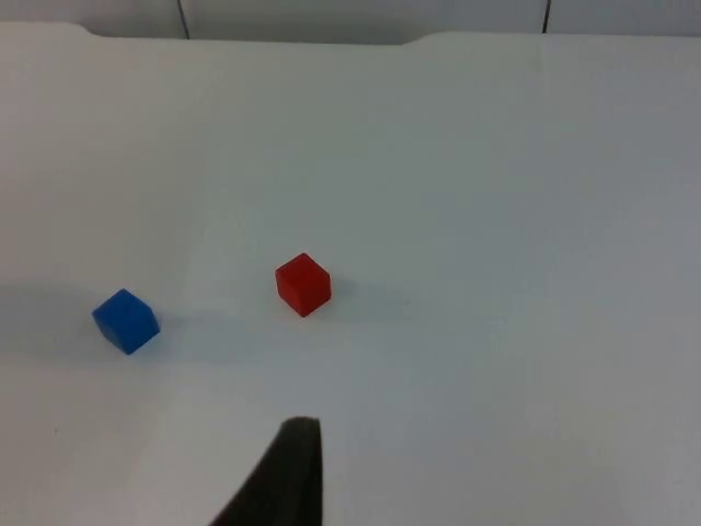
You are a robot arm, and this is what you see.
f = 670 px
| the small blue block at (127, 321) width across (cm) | 4.0 |
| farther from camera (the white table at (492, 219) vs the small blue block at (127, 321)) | white table |
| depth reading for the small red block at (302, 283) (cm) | 48.0 |
